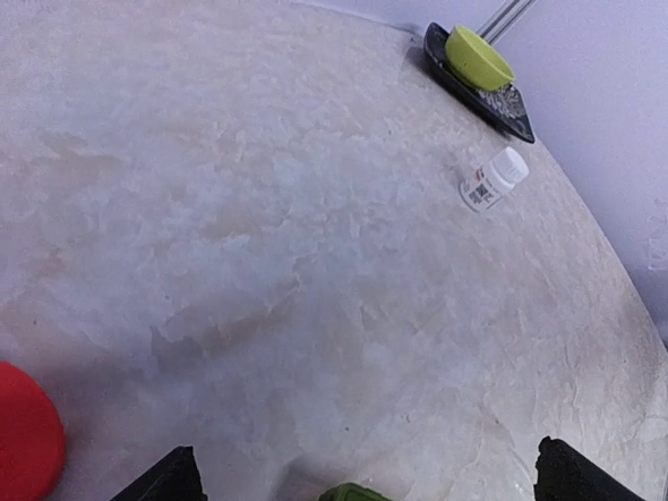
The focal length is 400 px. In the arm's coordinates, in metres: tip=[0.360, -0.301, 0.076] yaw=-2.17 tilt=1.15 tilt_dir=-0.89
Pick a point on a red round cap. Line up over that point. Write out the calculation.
Red round cap: pixel (31, 427)
Spot straight below the gripper: (271, 484)
Gap right in the picture ~ -0.093 m
Gap up in the picture ~ 0.000 m
Picture right, in the arm's axes = (cos(yaw), sin(yaw)) = (cos(-2.17), sin(-2.17)) = (-0.564, -0.826)
Picture up, in the arm's axes = (-sin(yaw), cos(yaw)) = (0.826, -0.564)
Move = gap right * picture right + gap up * picture up = -0.093 * (-0.564, -0.826) + 0.000 * (0.826, -0.564) = (0.052, 0.077) m
Goal = tip + move = (0.360, -0.301) + (0.052, 0.077) = (0.412, -0.224) m
Distance to move = sqrt(0.052**2 + 0.077**2) = 0.093 m
Lined up already (within 0.02 m)? 0.093 >= 0.02, so no
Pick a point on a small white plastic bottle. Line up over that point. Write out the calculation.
Small white plastic bottle: pixel (494, 180)
Spot straight below the gripper: (271, 484)
Gap right in the picture ~ 0.154 m
Gap up in the picture ~ 0.232 m
Picture right, in the arm's axes = (cos(yaw), sin(yaw)) = (cos(-2.17), sin(-2.17)) = (-0.564, -0.826)
Picture up, in the arm's axes = (-sin(yaw), cos(yaw)) = (0.826, -0.564)
Move = gap right * picture right + gap up * picture up = 0.154 * (-0.564, -0.826) + 0.232 * (0.826, -0.564) = (0.105, -0.258) m
Goal = tip + move = (0.360, -0.301) + (0.105, -0.258) = (0.465, -0.559) m
Distance to move = sqrt(0.105**2 + (-0.258)**2) = 0.279 m
Lined up already (within 0.02 m)? 0.279 >= 0.02, so no
